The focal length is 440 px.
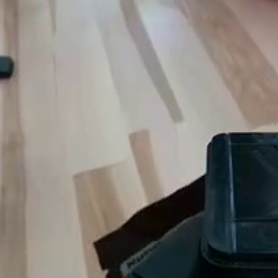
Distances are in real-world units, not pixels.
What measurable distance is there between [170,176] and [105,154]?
0.05 metres

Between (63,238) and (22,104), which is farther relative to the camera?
(22,104)

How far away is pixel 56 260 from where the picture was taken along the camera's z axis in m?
0.27

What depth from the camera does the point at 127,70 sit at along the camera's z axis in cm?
40.1

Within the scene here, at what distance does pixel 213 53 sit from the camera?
1.314 ft

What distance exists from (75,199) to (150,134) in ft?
0.24

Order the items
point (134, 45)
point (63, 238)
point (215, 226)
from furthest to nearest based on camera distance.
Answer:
point (134, 45) → point (63, 238) → point (215, 226)

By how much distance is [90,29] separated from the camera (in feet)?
1.52

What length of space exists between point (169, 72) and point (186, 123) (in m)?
0.07

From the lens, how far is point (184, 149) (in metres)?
0.32

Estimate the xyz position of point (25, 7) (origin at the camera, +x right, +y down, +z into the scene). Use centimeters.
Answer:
(-11.7, -13.9, 51.4)

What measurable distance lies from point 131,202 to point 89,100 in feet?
0.39

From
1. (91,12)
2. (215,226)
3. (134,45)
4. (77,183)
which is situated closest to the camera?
(215,226)

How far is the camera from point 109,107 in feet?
1.21

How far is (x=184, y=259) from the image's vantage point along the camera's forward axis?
80 mm

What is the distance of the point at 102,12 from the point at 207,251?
0.43 metres

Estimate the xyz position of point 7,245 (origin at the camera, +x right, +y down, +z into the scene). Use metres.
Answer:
(-0.077, 0.065, 0.283)

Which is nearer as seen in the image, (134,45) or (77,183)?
(77,183)

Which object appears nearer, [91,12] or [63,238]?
[63,238]

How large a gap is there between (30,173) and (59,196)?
3.3cm

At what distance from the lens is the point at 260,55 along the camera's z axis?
1.274 feet

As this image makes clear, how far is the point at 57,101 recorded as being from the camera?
0.38 metres

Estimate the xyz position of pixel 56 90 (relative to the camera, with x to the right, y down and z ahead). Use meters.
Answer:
(-0.066, -0.040, 0.394)
